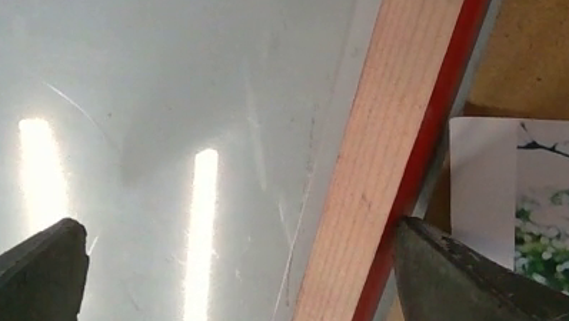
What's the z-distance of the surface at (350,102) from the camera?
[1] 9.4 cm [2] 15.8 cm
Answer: 2
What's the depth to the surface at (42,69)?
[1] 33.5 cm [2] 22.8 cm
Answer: 2
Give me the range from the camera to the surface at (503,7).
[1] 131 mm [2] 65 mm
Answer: 1
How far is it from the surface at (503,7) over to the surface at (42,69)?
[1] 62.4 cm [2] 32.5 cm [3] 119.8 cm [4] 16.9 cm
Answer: 4
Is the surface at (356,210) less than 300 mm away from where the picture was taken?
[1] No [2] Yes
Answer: 2
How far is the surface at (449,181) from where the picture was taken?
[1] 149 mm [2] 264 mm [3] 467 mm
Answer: 1
